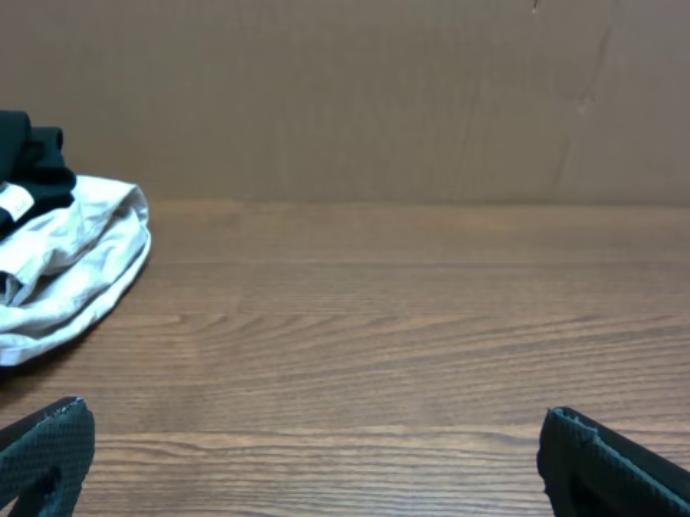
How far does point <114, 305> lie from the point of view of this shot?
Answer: It's 15.6 inches away.
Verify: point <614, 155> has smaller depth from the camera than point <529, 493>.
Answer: no
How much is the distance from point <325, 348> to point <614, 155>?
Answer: Estimated: 20.1 inches.
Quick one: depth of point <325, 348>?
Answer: It's 14.5 inches away.
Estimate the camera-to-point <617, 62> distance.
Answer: About 22.6 inches from the camera.
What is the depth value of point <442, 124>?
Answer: I'd estimate 23.0 inches.
